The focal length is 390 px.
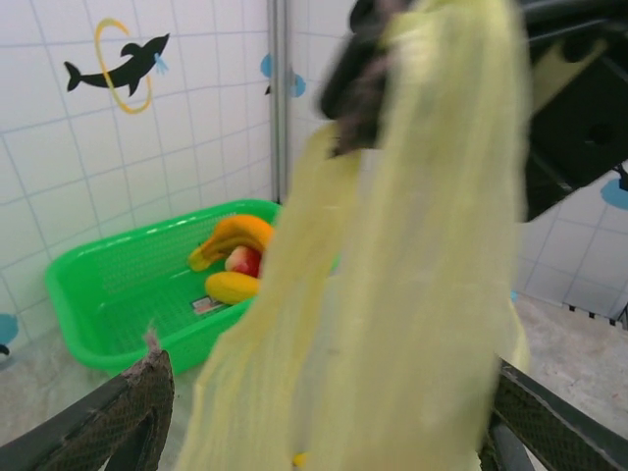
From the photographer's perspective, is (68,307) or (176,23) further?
(176,23)

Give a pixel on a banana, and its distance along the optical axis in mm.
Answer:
[231,236], 655 mm

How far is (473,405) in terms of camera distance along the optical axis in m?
0.075

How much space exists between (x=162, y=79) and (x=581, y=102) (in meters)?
0.635

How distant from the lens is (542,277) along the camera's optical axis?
0.712 meters

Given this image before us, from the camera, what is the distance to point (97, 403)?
64mm

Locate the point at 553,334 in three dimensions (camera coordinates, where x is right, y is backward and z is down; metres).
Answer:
(0.370, -0.584, 0.148)

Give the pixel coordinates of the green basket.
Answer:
(89, 314)

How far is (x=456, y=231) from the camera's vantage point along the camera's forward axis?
0.063 m

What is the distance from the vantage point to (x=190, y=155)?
709mm

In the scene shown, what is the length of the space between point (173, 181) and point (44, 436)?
0.684m

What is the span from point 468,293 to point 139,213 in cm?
67.2

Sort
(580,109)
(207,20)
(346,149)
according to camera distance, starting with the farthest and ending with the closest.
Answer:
(207,20) > (580,109) > (346,149)

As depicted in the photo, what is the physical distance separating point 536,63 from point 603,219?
66.9cm

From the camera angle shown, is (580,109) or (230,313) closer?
(580,109)

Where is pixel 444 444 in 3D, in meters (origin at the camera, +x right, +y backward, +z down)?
(0.026, -0.076, 0.041)

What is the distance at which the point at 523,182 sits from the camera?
4.76 inches

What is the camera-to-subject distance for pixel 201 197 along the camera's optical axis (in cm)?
76.6

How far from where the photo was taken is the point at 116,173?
0.596 m
